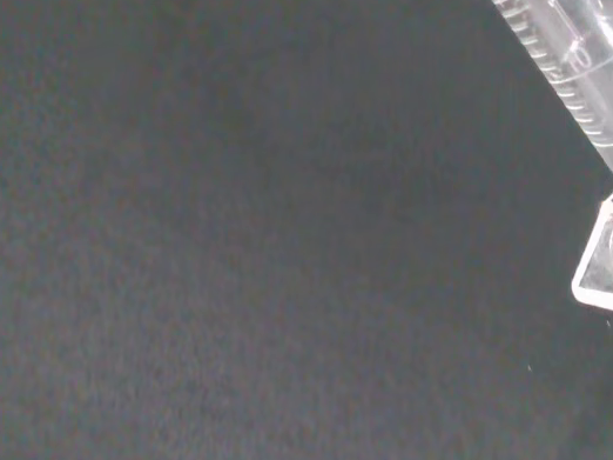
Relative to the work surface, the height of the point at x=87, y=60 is 0 centimetres.
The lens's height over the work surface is 29 centimetres.
